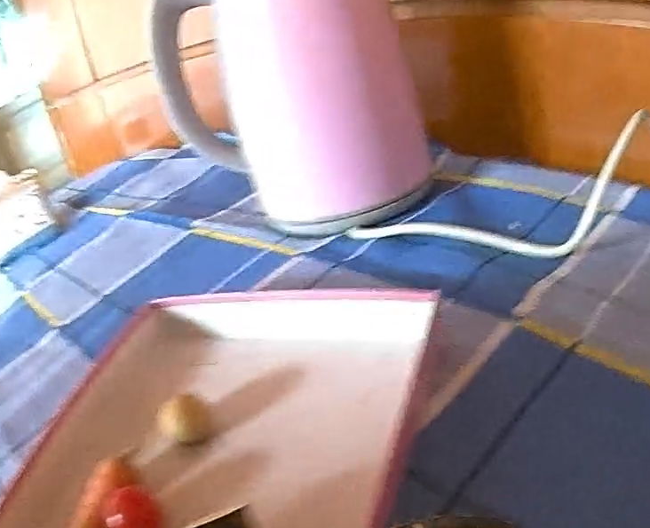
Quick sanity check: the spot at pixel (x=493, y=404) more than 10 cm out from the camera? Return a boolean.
True
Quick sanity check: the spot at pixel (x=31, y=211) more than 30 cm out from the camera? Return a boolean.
True
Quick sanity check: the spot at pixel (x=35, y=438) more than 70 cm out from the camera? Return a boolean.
False
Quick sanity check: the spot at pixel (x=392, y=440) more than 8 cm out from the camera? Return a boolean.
True
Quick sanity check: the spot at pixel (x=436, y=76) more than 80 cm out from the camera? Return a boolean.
False
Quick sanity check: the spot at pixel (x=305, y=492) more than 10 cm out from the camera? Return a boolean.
True
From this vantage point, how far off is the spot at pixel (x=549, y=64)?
Roughly 42.8 cm.
